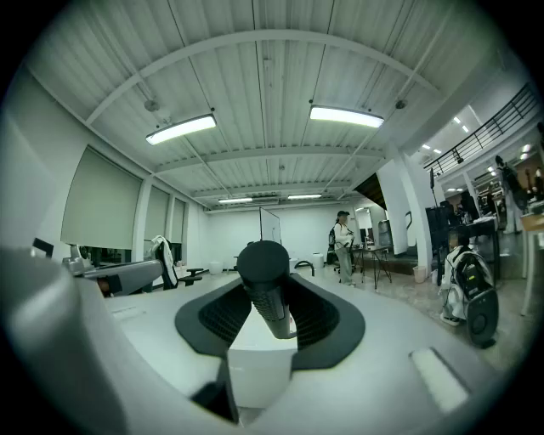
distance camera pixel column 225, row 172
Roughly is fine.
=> About 3.3 m
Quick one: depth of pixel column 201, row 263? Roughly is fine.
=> About 4.6 m
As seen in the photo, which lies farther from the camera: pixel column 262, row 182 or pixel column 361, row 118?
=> Pixel column 262, row 182
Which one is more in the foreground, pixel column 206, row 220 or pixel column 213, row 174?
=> Pixel column 213, row 174
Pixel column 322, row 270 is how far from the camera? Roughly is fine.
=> About 4.0 m
